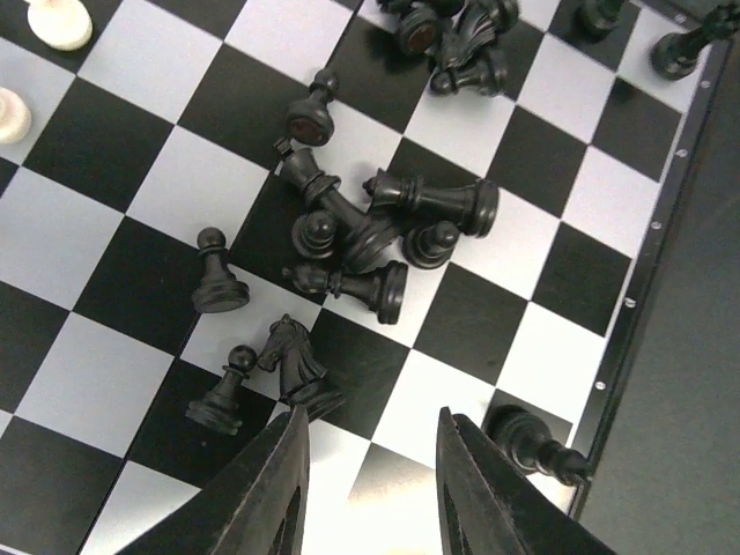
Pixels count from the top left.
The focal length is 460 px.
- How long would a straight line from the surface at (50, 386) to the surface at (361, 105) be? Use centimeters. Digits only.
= 12.6
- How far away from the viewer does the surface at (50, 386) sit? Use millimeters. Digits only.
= 126
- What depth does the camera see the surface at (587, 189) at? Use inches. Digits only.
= 6.4
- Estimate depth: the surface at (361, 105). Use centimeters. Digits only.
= 14.9
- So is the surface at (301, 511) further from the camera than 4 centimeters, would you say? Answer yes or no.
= yes
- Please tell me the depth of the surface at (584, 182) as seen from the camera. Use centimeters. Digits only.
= 16.2
